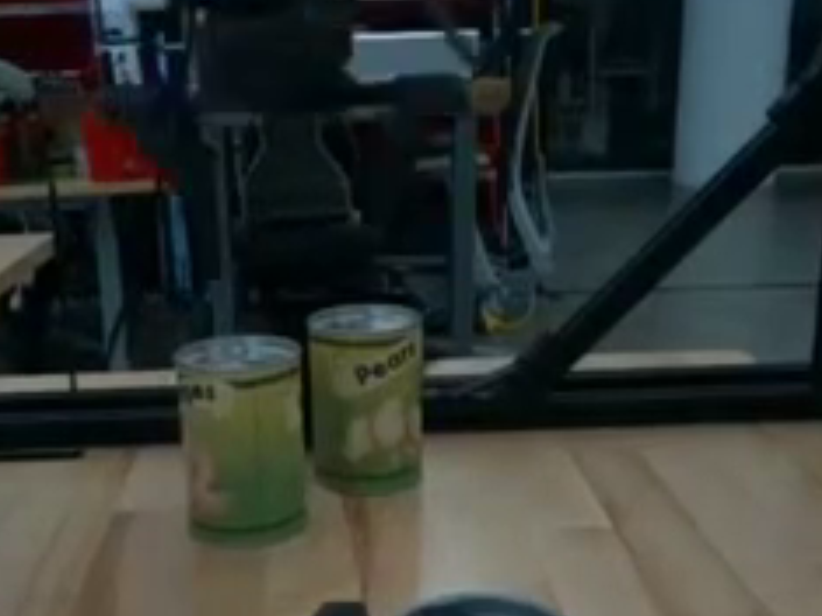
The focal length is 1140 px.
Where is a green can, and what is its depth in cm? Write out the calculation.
Pixel: (239, 369)
Edge pixels: (236, 336), (249, 539)
Span in pixels = sqrt((249 - 236)^2 + (539 - 336)^2) = 203 px
True span: about 10.9 cm
Distance from the camera = focal length * true span / span in pixels = 1140 * 10.9 / 203 = 61.2 cm
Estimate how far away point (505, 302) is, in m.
3.973
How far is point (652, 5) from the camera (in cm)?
474.6
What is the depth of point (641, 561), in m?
0.575
